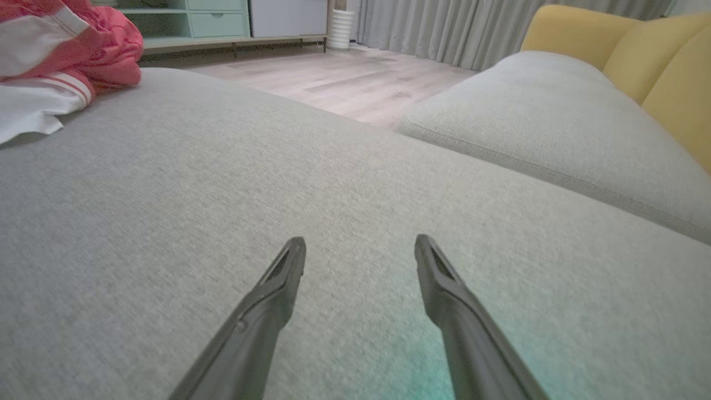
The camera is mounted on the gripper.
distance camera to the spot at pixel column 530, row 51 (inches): 69
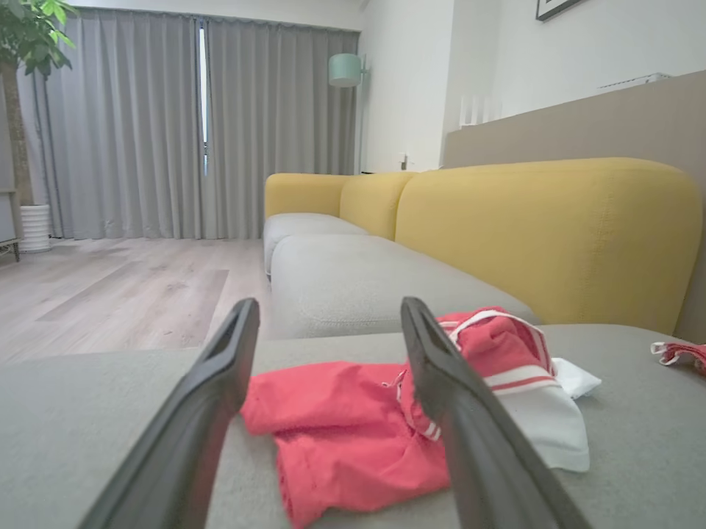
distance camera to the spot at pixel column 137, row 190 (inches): 134
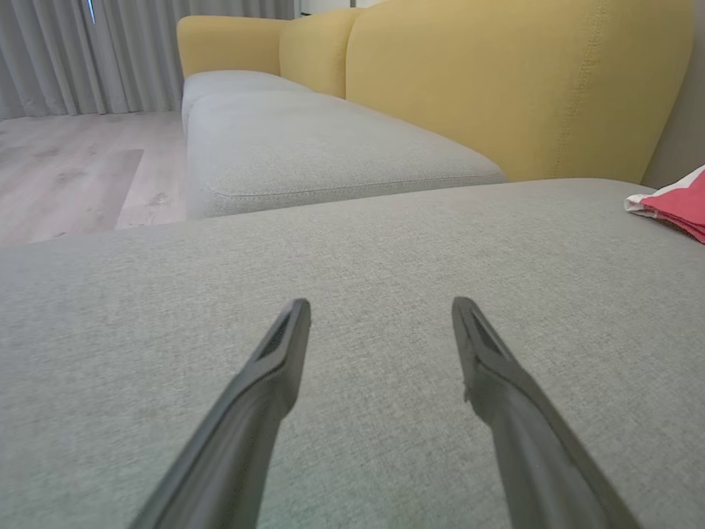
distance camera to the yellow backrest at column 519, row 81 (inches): 26
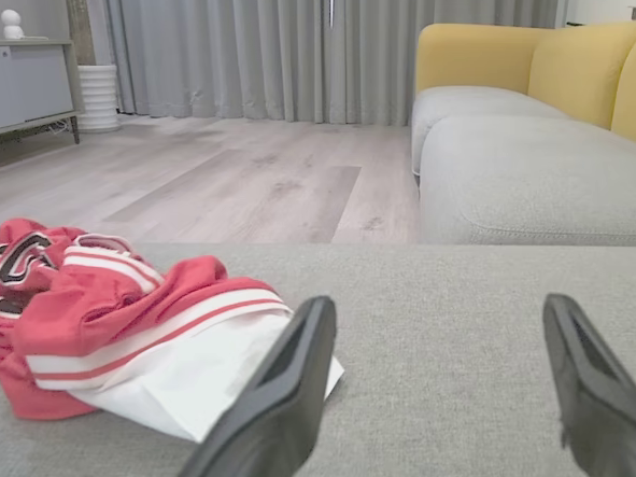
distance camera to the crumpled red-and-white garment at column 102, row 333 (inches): 10
